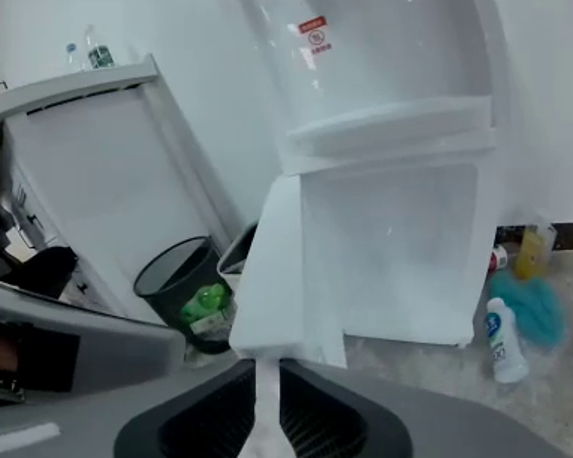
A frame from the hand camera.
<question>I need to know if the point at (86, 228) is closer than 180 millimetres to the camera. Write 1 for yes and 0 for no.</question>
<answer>0</answer>
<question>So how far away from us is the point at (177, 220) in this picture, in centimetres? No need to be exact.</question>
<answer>67 centimetres</answer>
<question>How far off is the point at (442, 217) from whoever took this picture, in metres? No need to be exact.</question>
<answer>0.30 metres</answer>
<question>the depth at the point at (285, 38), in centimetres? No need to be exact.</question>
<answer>24 centimetres</answer>
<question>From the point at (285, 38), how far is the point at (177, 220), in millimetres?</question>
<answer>589 millimetres</answer>
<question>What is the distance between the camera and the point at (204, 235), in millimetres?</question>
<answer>764 millimetres</answer>
